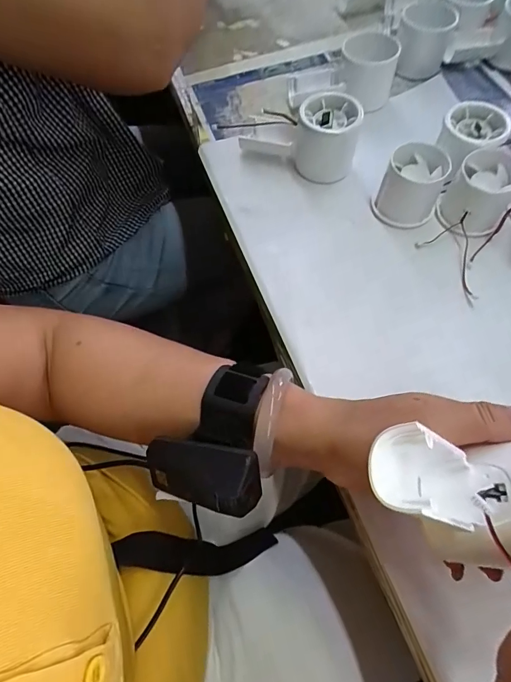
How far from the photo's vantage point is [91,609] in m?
0.17

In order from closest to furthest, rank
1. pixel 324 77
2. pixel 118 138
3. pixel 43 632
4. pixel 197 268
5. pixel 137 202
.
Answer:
pixel 43 632
pixel 324 77
pixel 118 138
pixel 137 202
pixel 197 268

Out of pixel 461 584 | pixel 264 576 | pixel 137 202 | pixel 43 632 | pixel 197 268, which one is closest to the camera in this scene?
pixel 43 632

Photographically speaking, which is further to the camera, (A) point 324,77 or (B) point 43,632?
(A) point 324,77

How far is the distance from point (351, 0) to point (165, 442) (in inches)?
23.92

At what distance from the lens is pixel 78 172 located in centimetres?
49.0

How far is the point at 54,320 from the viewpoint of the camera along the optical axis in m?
0.28

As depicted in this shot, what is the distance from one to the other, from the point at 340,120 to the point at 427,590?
0.38 meters

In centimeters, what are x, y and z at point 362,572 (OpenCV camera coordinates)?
(10.4, 22.5, 38.1)

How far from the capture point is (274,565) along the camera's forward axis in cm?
38.5

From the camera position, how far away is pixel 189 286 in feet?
2.44

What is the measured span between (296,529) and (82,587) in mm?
309

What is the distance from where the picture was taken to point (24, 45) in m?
0.44

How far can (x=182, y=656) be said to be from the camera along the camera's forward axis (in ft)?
0.98

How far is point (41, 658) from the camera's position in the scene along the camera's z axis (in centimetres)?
15.1

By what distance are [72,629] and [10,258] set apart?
0.45 metres

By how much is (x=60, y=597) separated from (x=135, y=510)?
15.8cm

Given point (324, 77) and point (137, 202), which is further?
point (137, 202)

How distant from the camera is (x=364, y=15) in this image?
52.6cm

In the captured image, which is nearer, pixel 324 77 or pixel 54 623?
pixel 54 623

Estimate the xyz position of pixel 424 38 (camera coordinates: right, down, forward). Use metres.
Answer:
(0.187, -0.334, 0.435)

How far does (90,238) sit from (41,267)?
7.4 cm

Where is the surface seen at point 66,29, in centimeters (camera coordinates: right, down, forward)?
(-19.8, -32.5, 41.2)
